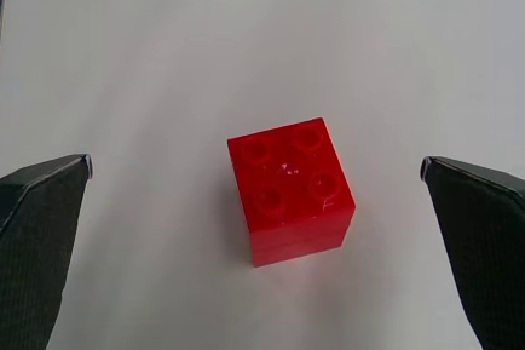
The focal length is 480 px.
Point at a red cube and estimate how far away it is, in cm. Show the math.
Position in the image: (292, 185)
Edges: (241, 203), (345, 178)
Span in pixels = sqrt((345 - 241)**2 + (203 - 178)**2) = 107 px
True span ~ 2.9 cm
Distance from the camera = focal length * true span / span in pixels = 480 * 2.9 / 107 = 13.0 cm
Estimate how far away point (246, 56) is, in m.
0.21
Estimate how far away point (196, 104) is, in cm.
19.4
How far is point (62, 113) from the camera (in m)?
0.20
